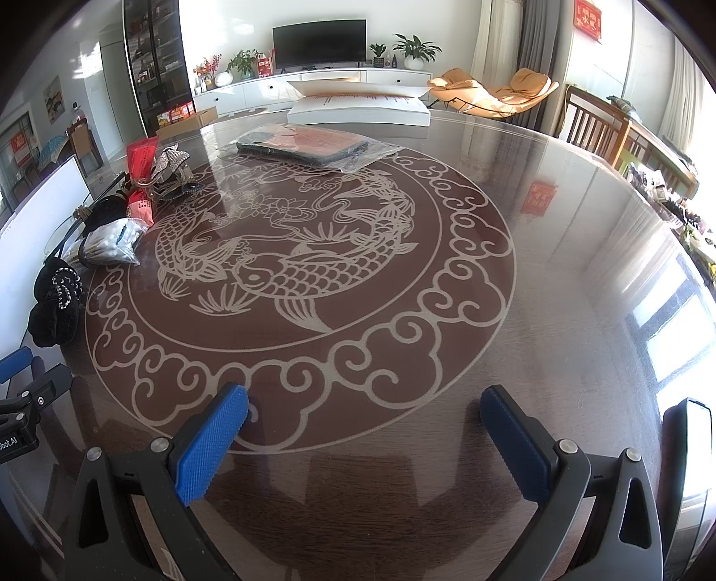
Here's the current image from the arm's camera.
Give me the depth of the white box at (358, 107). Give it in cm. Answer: It's roughly 31.6 centimeters from the lens.
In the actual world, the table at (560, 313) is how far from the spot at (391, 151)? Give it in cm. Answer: 22.3 centimeters or so.
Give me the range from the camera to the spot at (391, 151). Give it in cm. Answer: Around 25.5 centimeters.
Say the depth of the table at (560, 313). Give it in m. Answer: Depth: 0.142 meters.
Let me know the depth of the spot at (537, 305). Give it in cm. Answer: Somewhere near 14.5 centimeters.
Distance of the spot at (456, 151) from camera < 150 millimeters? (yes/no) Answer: No
